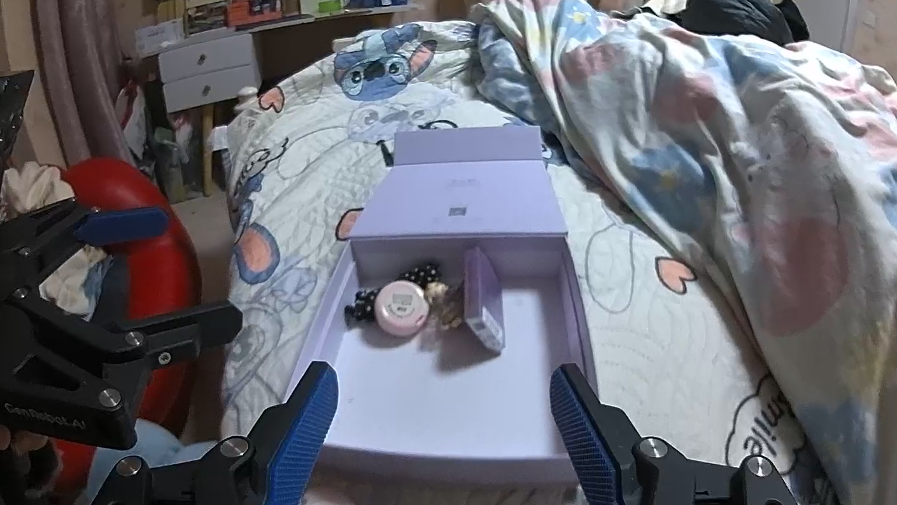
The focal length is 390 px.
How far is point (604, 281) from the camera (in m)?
0.39
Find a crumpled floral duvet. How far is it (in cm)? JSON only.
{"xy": [739, 160], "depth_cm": 35.2}
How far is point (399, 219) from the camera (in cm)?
41.5
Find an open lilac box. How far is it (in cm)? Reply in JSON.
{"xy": [402, 428], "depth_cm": 29.1}
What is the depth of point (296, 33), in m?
1.45
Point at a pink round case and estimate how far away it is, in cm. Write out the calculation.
Position in the image: (400, 308)
Endpoints: (401, 280), (401, 337)
Apparent size = 337 - 280 = 57 px
Real size: about 5.3 cm
Depth = focal length * real size / apparent size = 390 * 5.3 / 57 = 36.3 cm
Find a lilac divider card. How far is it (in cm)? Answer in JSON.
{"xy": [484, 304], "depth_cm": 32.4}
